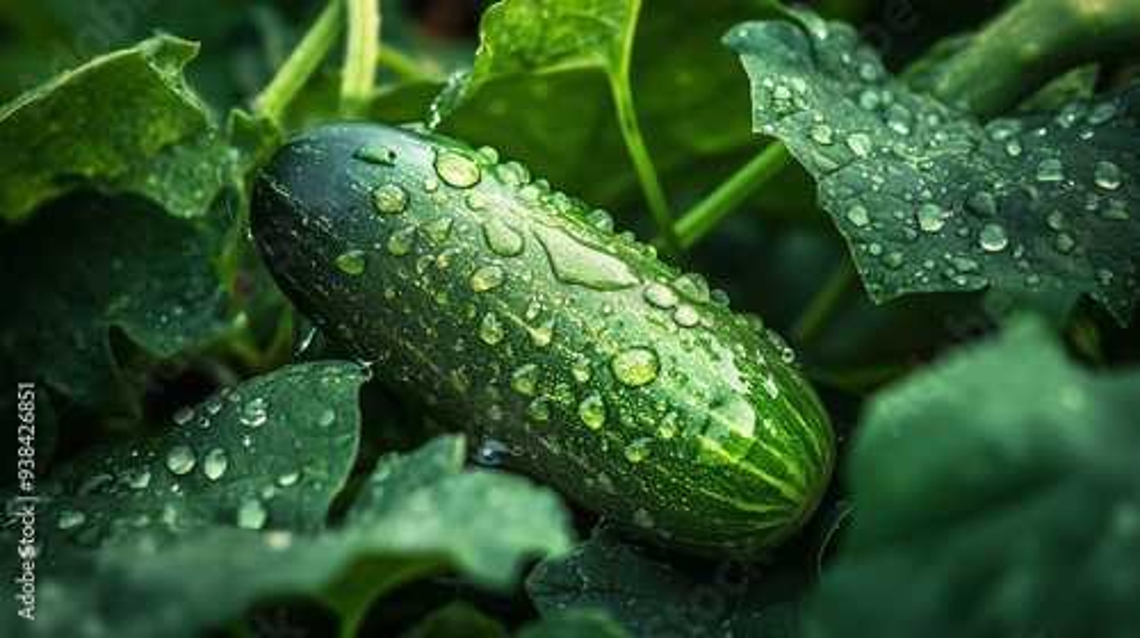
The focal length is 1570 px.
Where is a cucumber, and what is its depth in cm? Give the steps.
Location: (543, 333)
Edges: (270, 165), (817, 502)
Size in the image = sqrt((817 - 270)^2 + (502 - 165)^2) = 642 px
True size ≈ 11.9 cm
Depth = focal length * true size / size in the image = 1570 * 11.9 / 642 = 29.1 cm
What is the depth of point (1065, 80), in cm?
35.5
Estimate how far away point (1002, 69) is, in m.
0.35
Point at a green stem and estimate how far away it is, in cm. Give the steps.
Location: (644, 167)
Edges: (614, 78), (673, 258)
Size in the image = sqrt((673 - 614)^2 + (258 - 78)^2) = 189 px
True size ≈ 4.2 cm
Depth = focal length * true size / size in the image = 1570 * 4.2 / 189 = 34.9 cm
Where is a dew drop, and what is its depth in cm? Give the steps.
Location: (582, 263)
Edges: (532, 228), (630, 285)
Size in the image = sqrt((630 - 532)^2 + (285 - 228)^2) = 113 px
True size ≈ 2.1 cm
Depth = focal length * true size / size in the image = 1570 * 2.1 / 113 = 29.2 cm
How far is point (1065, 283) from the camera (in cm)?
29.1
